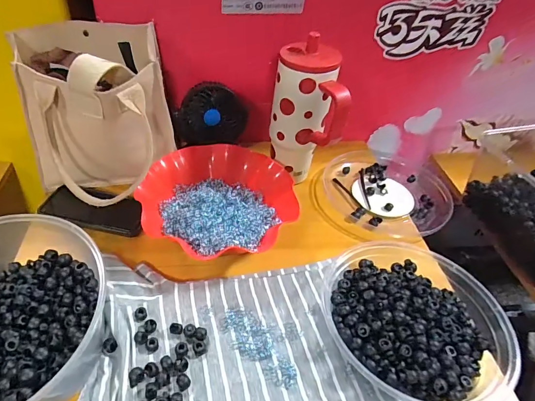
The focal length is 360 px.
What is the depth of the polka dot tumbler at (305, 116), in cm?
54.9
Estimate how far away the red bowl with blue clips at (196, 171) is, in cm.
53.8
